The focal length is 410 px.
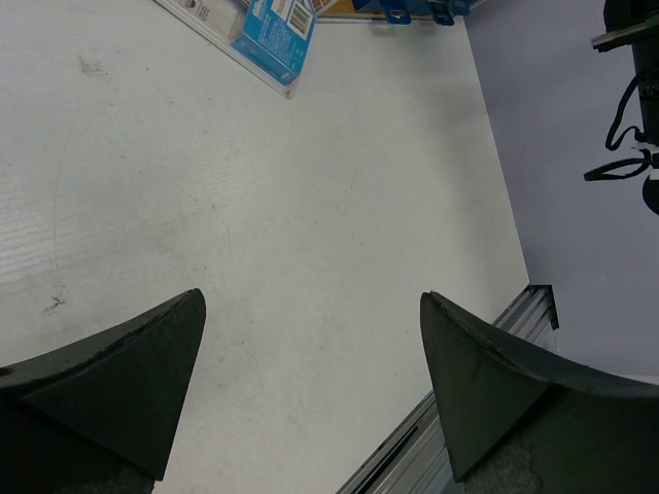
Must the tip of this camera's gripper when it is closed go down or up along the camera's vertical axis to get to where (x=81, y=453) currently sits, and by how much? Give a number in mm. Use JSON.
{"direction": "down", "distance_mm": 21}

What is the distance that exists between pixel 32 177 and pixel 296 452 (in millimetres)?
317

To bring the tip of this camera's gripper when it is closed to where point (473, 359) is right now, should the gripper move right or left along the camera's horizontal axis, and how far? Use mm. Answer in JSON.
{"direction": "right", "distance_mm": 40}

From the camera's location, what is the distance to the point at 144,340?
100 millimetres

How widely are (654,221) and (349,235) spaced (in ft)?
1.790

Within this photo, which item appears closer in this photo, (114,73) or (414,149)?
(114,73)

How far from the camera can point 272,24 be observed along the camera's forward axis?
38.3 centimetres

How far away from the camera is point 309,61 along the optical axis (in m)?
0.440

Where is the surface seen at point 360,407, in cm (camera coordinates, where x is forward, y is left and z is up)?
(44.9, -3.7, -17.3)

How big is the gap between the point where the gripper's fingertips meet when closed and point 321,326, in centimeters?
27.9

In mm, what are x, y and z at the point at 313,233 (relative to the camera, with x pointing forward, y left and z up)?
(424, 14, 19)

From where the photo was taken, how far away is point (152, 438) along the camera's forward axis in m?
0.105

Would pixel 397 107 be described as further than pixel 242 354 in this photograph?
Yes

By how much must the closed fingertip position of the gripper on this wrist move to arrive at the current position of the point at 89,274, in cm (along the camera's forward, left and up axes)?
(13.5, 16.4, 0.1)

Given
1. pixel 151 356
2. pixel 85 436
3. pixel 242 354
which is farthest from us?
pixel 242 354

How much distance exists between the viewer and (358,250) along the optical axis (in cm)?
46.7

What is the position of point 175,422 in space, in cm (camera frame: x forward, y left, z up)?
(12.2, 4.6, -5.2)

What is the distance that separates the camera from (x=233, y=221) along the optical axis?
36.3cm

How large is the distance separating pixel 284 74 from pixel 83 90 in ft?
0.597

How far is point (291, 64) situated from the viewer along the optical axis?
396mm

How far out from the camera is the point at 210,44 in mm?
362

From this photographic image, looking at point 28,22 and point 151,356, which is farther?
point 28,22

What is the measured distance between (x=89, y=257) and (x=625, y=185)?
2.527 feet

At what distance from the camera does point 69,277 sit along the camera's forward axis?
276 mm

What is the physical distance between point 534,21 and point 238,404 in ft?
2.420

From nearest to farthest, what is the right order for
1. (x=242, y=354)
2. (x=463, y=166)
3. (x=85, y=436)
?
1. (x=85, y=436)
2. (x=242, y=354)
3. (x=463, y=166)

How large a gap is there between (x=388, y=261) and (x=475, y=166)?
0.281 meters
